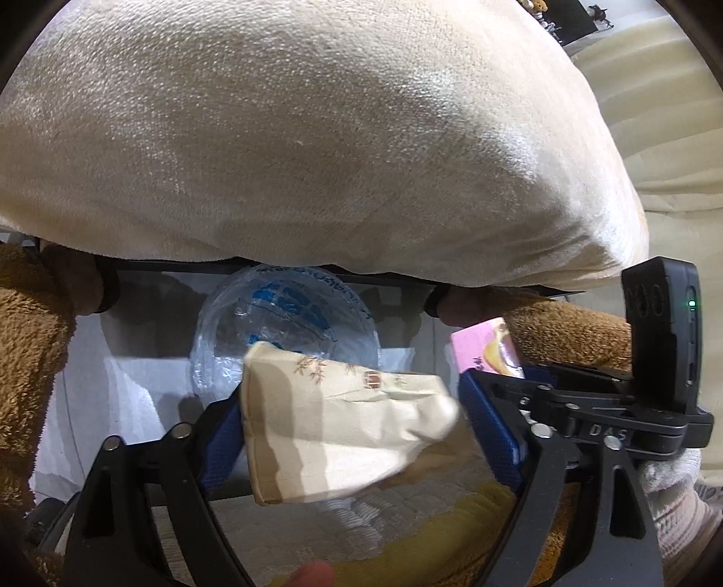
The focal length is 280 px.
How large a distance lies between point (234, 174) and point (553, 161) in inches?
5.51

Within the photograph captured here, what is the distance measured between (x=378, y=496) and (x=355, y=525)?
0.216ft

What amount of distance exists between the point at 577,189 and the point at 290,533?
41.5cm

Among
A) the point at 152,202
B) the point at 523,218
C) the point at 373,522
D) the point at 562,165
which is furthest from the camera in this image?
the point at 373,522

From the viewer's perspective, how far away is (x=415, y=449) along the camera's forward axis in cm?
9.3

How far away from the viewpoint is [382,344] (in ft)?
1.864

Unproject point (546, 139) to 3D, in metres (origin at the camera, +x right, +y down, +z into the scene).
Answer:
(0.085, -0.075, 0.092)

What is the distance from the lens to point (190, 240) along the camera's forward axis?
0.119 m

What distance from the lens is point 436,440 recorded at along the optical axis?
91 millimetres

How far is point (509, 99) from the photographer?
0.074 metres

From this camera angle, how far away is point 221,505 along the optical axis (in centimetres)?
26.1

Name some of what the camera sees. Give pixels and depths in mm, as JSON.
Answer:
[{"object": "crumpled beige paper cup", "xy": [344, 434], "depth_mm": 90}, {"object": "large cream blanket", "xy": [316, 136], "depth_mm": 73}]

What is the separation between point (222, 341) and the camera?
38.7 cm

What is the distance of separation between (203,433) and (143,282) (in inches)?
16.64

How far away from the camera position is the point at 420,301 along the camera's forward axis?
630 mm

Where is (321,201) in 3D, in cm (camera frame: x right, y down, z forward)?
(-1.6, -4.0, 10.7)

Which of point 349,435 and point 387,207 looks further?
point 387,207

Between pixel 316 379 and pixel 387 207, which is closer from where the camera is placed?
pixel 316 379
